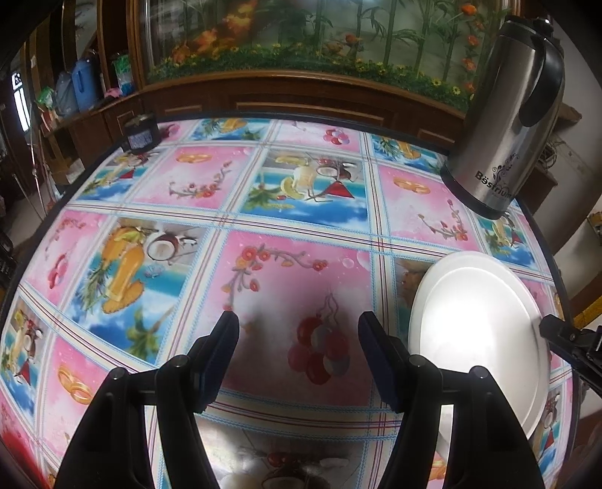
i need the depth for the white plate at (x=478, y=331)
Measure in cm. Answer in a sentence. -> Relative to the camera, the white plate at (x=478, y=331) sits at a depth of 13.8 cm.
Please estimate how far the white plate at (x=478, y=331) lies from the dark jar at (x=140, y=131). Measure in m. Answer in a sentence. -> The white plate at (x=478, y=331) and the dark jar at (x=140, y=131) sit about 0.478 m from each other.
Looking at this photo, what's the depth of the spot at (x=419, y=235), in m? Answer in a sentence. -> Measured from the camera, the spot at (x=419, y=235) is 0.212 m away.
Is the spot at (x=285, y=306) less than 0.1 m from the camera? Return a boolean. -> False
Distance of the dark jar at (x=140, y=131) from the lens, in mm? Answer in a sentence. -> The dark jar at (x=140, y=131) is at a depth of 259 mm.
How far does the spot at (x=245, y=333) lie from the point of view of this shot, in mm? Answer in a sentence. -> The camera sees the spot at (x=245, y=333) at a depth of 147 mm.
